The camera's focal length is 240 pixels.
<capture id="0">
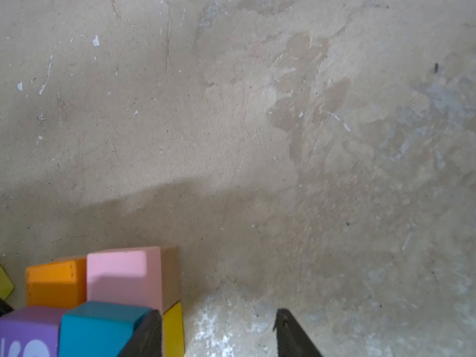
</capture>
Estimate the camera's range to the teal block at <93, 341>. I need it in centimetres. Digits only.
8.1
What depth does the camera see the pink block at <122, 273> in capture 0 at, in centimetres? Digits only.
9.9
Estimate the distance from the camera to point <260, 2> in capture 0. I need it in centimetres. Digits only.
16.2
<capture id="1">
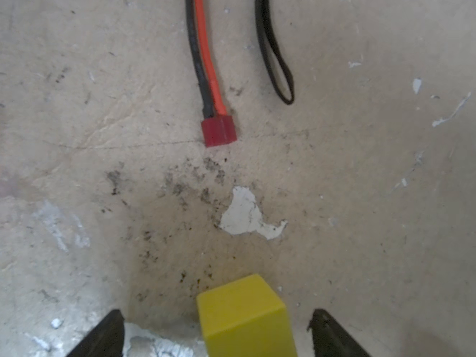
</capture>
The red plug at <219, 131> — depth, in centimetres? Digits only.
10.2
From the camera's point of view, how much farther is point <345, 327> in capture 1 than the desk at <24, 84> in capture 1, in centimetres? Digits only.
3.2
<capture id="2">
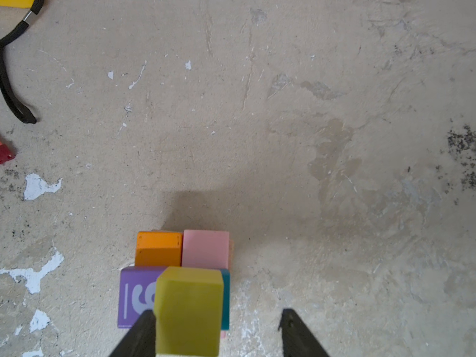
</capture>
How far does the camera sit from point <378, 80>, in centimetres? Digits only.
24.8
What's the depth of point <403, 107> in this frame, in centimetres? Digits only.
24.4
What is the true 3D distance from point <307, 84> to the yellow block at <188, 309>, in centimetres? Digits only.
21.1
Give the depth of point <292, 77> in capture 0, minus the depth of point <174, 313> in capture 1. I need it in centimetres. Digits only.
4.8
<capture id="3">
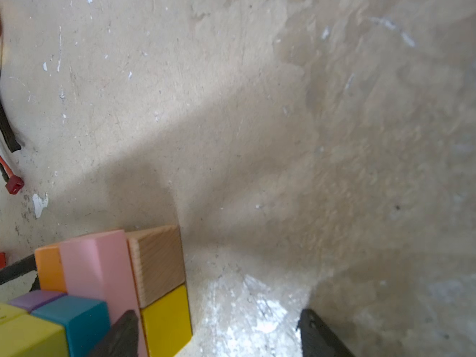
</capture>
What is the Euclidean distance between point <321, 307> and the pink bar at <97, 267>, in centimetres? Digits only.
9.0
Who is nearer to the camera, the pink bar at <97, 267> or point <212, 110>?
pink bar at <97, 267>
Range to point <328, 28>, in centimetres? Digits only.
9.3
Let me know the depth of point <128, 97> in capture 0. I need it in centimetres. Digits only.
16.4
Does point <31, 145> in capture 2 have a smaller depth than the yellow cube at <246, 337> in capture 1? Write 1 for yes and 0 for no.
0
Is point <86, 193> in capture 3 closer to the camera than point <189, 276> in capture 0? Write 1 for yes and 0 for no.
0
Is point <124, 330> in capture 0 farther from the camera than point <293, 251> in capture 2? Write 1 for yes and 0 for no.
0
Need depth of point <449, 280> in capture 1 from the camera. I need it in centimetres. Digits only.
13.9
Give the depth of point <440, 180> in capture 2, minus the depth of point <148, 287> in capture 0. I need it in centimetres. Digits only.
13.3
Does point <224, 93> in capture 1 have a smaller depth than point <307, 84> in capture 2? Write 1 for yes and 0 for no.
1
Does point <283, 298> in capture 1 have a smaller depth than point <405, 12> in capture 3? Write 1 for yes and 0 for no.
0
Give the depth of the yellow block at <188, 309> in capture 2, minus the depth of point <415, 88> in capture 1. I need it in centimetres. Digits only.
-3.8
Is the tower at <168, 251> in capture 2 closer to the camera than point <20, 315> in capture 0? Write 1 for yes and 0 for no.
0
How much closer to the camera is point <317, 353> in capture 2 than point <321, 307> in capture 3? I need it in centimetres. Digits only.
2.6
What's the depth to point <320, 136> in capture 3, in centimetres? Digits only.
9.5
